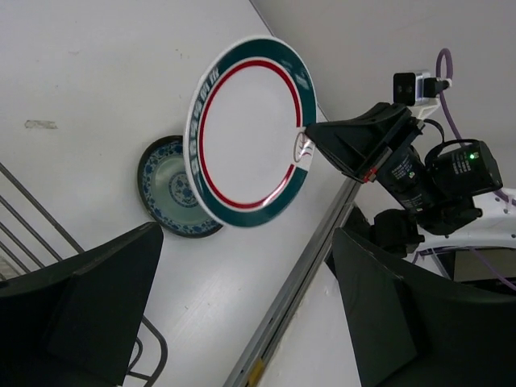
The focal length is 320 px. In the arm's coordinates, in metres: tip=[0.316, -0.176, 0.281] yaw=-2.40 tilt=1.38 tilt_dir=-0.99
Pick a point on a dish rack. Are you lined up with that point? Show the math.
Dish rack: pixel (13, 266)
Where the gripper would land if it went straight down: (93, 292)
Gap right in the image ≈ -0.076 m
Gap up in the image ≈ 0.017 m
Image right, in the arm's axes = (cos(yaw), sin(yaw)) = (cos(-2.40), sin(-2.40)) = (-0.737, -0.675)
Image up, in the arm's axes = (-sin(yaw), cos(yaw)) = (0.675, -0.737)
Move = gap right × image right + gap up × image up = -0.076 × (-0.737, -0.675) + 0.017 × (0.675, -0.737) = (0.067, 0.039) m
Target = tip + move = (0.316, -0.176) + (0.067, 0.039) = (0.383, -0.137) m
Distance to move = √(0.067² + 0.039²) = 0.078 m
Lined up (within 0.02 m)? 0.078 ≥ 0.02, so no
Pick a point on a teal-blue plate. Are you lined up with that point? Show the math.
Teal-blue plate: pixel (167, 197)
Where the gripper would land if it went straight down: (93, 292)
Gap right in the image ≈ 0.066 m
Gap up in the image ≈ 0.132 m
Image right, in the arm's axes = (cos(yaw), sin(yaw)) = (cos(-2.40), sin(-2.40)) = (-0.737, -0.675)
Image up, in the arm's axes = (-sin(yaw), cos(yaw)) = (0.675, -0.737)
Move = gap right × image right + gap up × image up = 0.066 × (-0.737, -0.675) + 0.132 × (0.675, -0.737) = (0.040, -0.142) m
Target = tip + move = (0.316, -0.176) + (0.040, -0.142) = (0.356, -0.318) m
Distance to move = √(0.040² + (-0.142)²) = 0.148 m
Lined up (within 0.02 m)? 0.148 ≥ 0.02, so no
